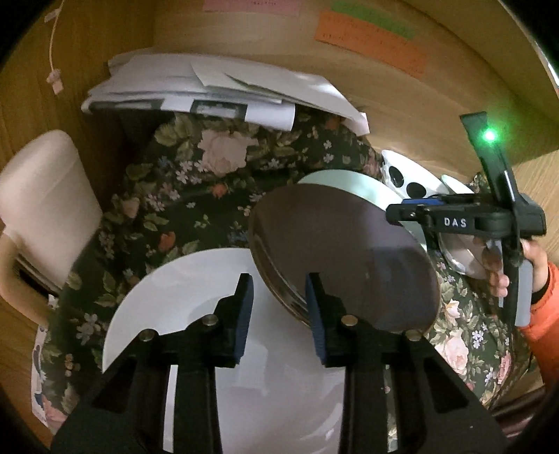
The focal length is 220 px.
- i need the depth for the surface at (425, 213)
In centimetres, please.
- Approx. 16.0 cm.
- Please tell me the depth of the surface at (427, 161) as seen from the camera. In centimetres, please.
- Approx. 38.4 cm.
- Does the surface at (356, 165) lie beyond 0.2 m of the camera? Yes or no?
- Yes.
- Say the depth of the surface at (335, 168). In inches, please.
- Approx. 11.0 in.
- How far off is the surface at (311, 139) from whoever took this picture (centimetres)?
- Approx. 23.2 cm.
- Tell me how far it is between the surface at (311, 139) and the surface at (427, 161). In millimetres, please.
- Approx. 336 mm.
